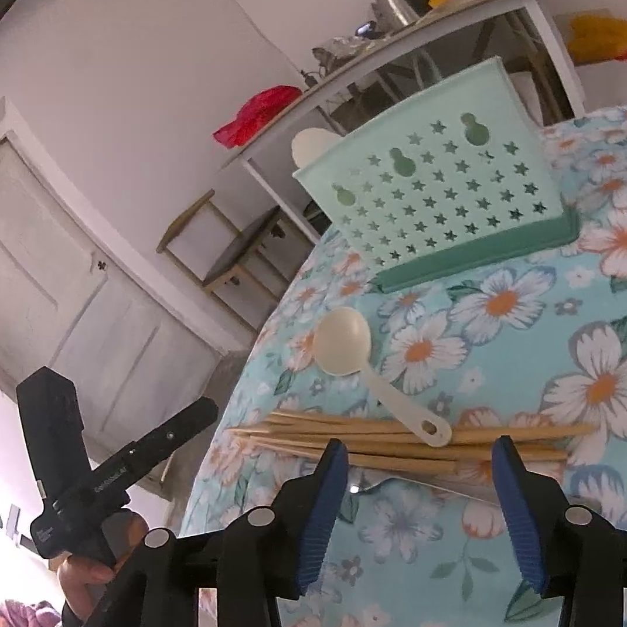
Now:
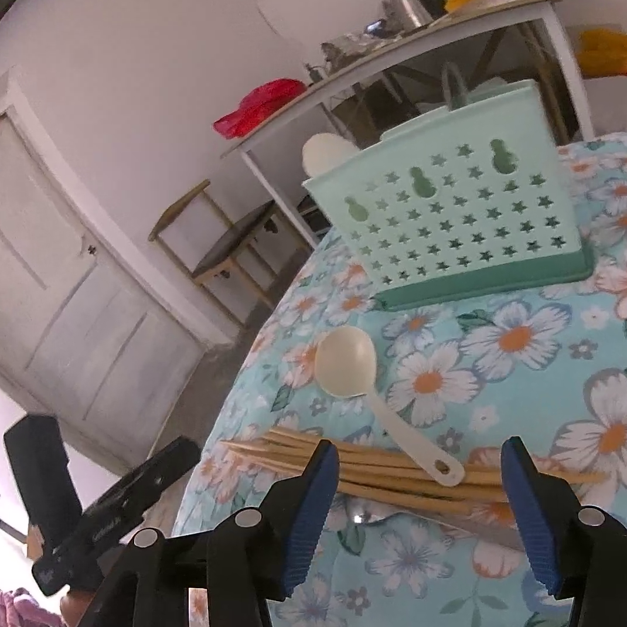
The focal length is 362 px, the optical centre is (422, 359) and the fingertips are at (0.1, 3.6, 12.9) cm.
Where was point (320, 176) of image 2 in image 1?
[308, 165]
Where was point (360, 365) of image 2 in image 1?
[355, 342]
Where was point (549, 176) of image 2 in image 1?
[521, 143]
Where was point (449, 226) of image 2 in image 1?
[432, 202]
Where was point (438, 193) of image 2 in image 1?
[418, 171]
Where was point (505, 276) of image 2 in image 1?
[492, 247]
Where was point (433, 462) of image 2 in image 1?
[421, 423]
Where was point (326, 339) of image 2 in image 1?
[323, 321]
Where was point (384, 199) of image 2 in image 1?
[368, 182]
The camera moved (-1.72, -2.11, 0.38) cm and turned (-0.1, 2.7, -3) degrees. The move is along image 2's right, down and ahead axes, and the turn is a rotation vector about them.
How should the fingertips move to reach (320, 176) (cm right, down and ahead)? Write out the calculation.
Match in image 1: (308, 165)
Lens distortion: too large to triangulate
Depth by eye ≈ 23.5 cm
Right of the camera ≈ -7.5 cm
Down from the camera ≈ -13.6 cm
From the fingertips = (right, down, depth) − fingertips = (-7.5, -13.6, 23.5) − (0.1, 3.6, 12.9) = (-7.6, -17.2, 10.6) cm
If I closed now, would that point be between the fingertips? no
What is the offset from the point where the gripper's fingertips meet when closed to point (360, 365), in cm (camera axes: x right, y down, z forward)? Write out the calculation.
Match in image 1: (355, 342)
Lens distortion: small
Corrected for the turn = (355, 342) rotated by (0.1, -2.7, 3) degrees = (338, 337)
Parallax in y = 337 − 365 = -28 px
Pixels from centre = 337 − 359 = -22 px
Depth = (focal length × move down − pixels from centre × move ahead) / parallax = (362 × (-2.11) − (-22) × 0.38) / (-28) = (-763.82 − (-8.36)) / (-28) = -755.46 / (-28) = 27.0 cm
Right of the camera = (x − centre x) × depth / focal length = (360 − 422) × 27.0 / 362 = -4.6 cm
Down from the camera = (y − centre y) × depth / focal length = (365 − 359) × 27.0 / 362 = 0.4 cm
From the fingertips = (right, down, depth) − fingertips = (-4.6, 0.4, 27.0) − (0.1, 3.6, 12.9) = (-4.7, -3.2, 14.1) cm
If I closed now, would that point be between the fingertips? no
